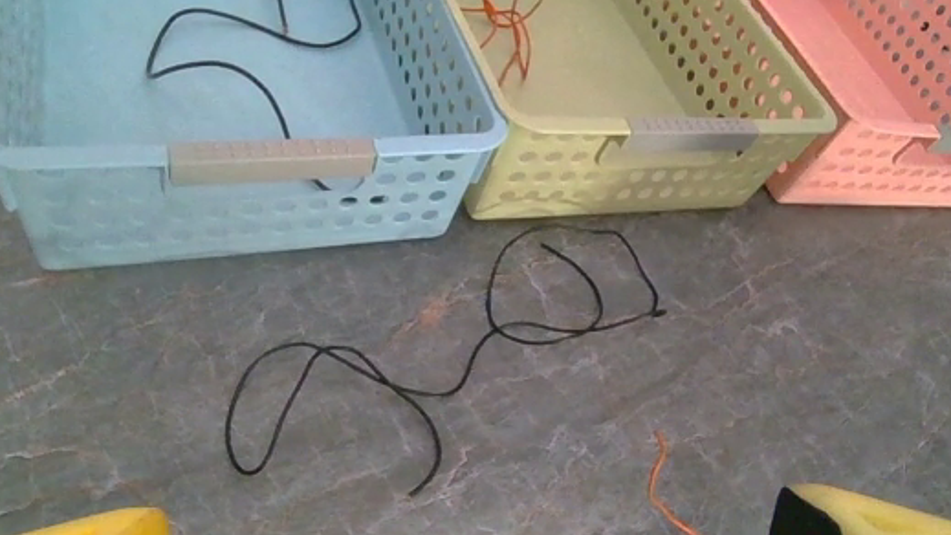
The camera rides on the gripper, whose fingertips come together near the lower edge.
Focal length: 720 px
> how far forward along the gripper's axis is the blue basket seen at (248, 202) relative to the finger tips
Around 0.216 m
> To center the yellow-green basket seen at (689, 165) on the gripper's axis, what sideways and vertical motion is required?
Right 0.120 m / down 0.055 m
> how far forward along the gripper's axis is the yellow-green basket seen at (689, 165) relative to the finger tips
Around 0.311 m
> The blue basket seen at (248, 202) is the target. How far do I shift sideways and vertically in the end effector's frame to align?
Left 0.095 m / down 0.040 m
